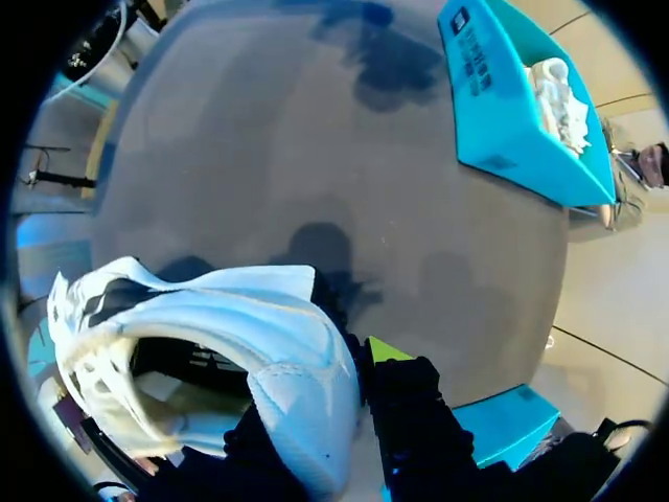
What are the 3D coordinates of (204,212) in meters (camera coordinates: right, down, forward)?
(-0.177, -0.054, 0.223)

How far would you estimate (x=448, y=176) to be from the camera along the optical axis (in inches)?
9.82

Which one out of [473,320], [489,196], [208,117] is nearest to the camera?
[208,117]

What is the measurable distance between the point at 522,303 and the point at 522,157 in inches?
9.91

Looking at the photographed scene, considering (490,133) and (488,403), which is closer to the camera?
(490,133)

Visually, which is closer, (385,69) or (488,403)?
(385,69)

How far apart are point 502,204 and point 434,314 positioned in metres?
0.193

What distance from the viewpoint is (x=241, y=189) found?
226mm

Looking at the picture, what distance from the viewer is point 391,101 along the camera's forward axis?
0.230 meters

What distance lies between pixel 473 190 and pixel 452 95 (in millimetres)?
153

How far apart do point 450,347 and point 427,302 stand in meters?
0.090

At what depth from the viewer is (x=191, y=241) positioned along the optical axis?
0.225m

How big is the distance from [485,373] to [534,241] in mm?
251

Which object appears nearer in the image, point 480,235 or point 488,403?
point 480,235

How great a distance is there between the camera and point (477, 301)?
0.907ft

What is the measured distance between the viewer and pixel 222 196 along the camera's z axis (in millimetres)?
224

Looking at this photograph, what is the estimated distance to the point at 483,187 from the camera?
257mm

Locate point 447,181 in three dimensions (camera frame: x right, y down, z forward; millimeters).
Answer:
(127, -97, 250)

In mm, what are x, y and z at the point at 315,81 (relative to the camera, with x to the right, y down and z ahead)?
(-44, -229, 216)

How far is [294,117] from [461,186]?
0.229 m

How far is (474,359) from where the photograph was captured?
29.1 cm

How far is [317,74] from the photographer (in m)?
0.215

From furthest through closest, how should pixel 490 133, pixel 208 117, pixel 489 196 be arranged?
pixel 489 196 > pixel 208 117 > pixel 490 133
